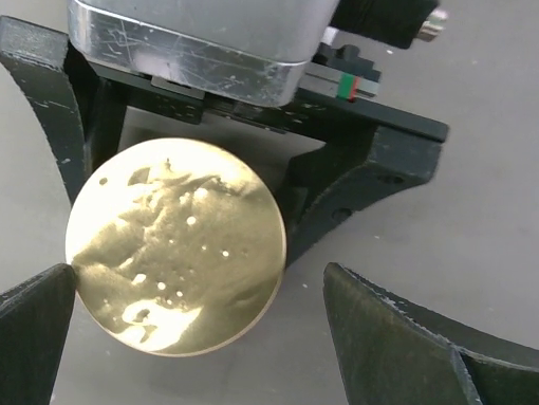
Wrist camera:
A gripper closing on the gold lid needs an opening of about 3 inches.
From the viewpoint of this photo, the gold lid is 6 inches away.
